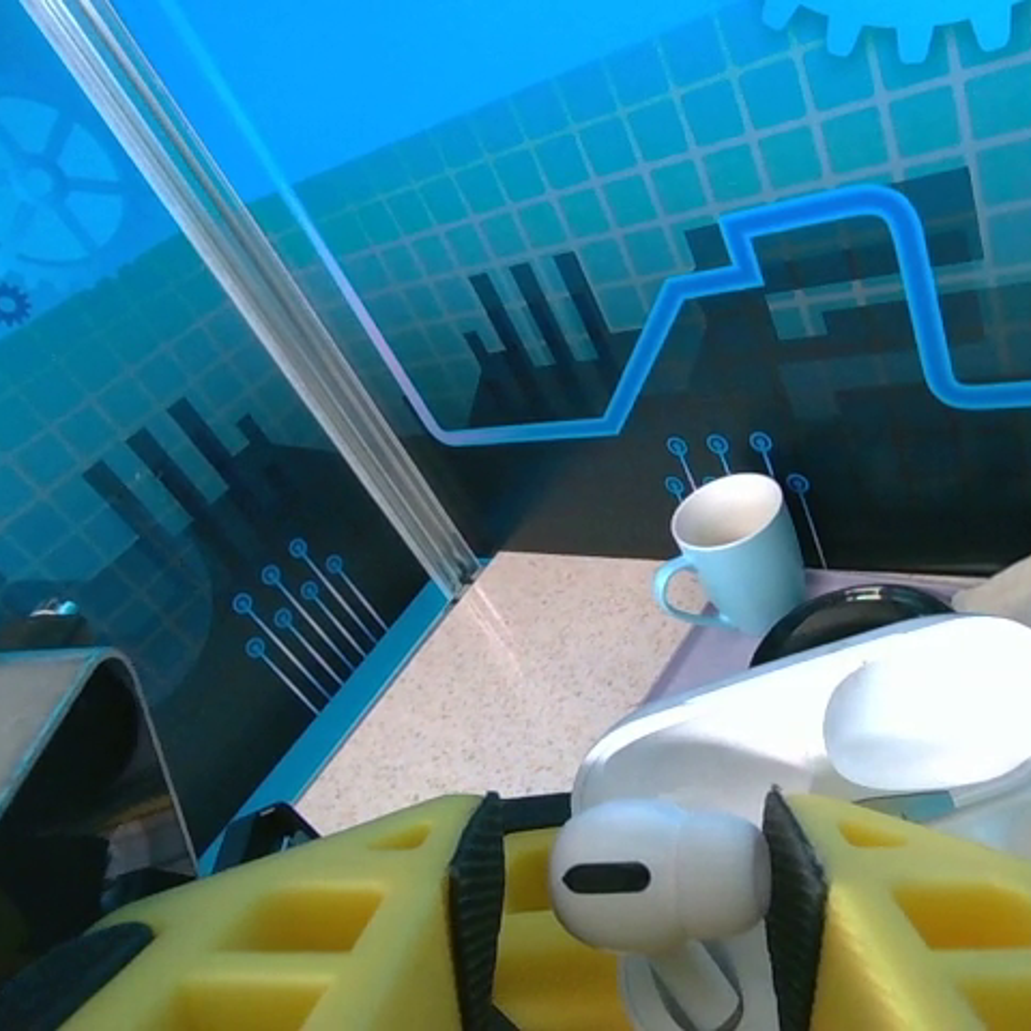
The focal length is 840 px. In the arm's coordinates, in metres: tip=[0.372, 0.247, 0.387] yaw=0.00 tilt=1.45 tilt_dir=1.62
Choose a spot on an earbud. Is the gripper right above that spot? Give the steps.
Earbud: at (660, 877)
Going straight down, the gripper lands at: (632, 836)
Gap right in the picture ≈ 0.005 m
Gap up in the picture ≈ -0.010 m
Picture right, in the arm's axes = (cos(yaw), sin(yaw)) = (cos(0.00), sin(0.00)) = (1.000, 0.000)
Picture up, in the arm's axes = (-sin(yaw), cos(yaw)) = (0.000, 1.000)
Move = gap right · picture right + gap up · picture up = 0.005 · (1.000, 0.000) + (-0.010) · (0.000, 1.000) = (0.005, -0.010) m
Target = tip + move = (0.372, 0.247) + (0.005, -0.010) = (0.377, 0.237) m
Distance to move = √(0.005² + (-0.010)²) = 0.011 m
Lined up (within 0.02 m)? 0.011 < 0.02, so yes
